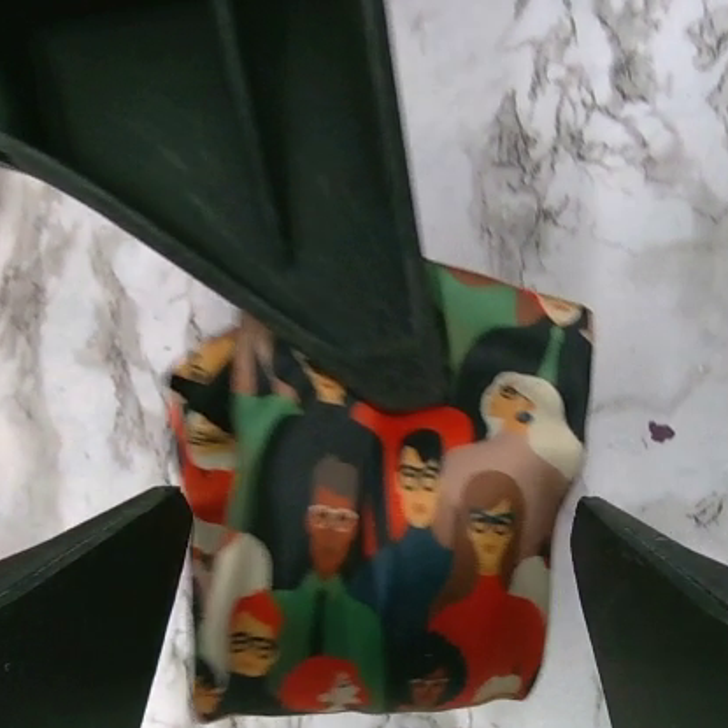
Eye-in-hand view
Question: How far would the fingers have to move in a straight line to touch the printed fabric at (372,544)?
Answer: Distance from the claw tips to the printed fabric is estimated at 1.5 inches.

